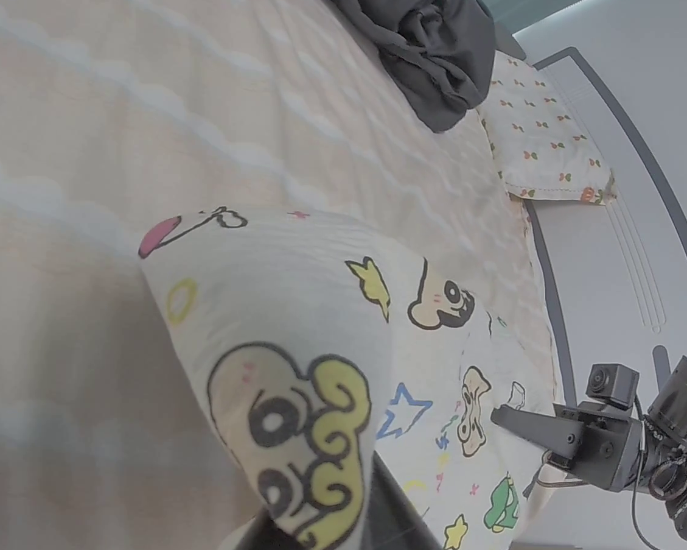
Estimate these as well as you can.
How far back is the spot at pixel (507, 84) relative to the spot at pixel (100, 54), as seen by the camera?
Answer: 74.6cm.
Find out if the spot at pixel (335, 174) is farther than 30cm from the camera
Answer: No.
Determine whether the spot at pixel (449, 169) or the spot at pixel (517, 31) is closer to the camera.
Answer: The spot at pixel (449, 169).
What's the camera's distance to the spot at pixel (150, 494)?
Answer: 9.0cm.
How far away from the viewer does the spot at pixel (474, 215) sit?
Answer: 45.6cm.
